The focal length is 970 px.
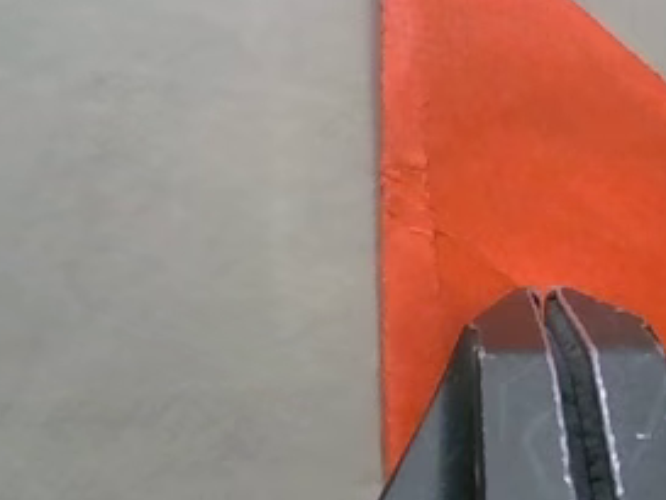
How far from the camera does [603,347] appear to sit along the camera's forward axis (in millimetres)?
78

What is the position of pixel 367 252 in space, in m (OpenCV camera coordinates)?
(0.004, 0.000, 0.102)

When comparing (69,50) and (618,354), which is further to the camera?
(69,50)

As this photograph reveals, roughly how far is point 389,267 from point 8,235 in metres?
0.037

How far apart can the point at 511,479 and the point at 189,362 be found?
3.9 cm

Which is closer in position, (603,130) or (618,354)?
(618,354)

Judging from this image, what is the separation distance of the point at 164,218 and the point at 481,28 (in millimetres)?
48

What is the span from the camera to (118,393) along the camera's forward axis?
0.090 meters

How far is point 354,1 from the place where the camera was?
0.392ft

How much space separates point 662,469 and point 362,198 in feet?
0.165

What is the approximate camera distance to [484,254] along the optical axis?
0.102 meters

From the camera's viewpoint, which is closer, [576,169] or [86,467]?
[86,467]

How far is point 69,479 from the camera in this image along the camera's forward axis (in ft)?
0.282

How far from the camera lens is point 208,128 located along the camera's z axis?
0.106 metres

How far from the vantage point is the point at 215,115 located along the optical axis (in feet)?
0.352

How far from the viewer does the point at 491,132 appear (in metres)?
0.111

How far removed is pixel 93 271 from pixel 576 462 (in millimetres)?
51

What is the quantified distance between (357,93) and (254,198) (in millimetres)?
19

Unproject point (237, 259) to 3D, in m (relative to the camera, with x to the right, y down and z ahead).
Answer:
(-0.009, 0.001, 0.099)

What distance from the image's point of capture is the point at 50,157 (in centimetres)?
10.1

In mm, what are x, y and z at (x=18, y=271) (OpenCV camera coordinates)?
(-29, 2, 95)
